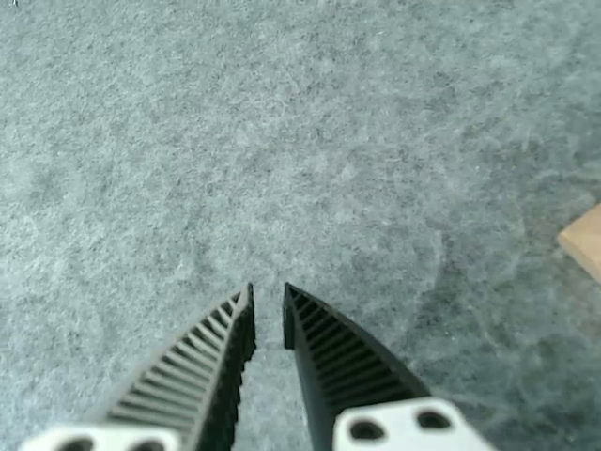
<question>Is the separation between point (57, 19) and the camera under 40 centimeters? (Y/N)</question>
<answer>Y</answer>
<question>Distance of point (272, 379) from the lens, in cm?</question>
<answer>15.4 centimeters</answer>
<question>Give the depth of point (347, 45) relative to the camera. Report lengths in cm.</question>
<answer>19.4 centimeters</answer>
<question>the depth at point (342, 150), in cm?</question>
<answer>17.5 centimeters</answer>
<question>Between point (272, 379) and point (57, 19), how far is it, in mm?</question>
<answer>241 millimeters</answer>
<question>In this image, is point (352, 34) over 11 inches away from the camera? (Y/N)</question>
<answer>N</answer>
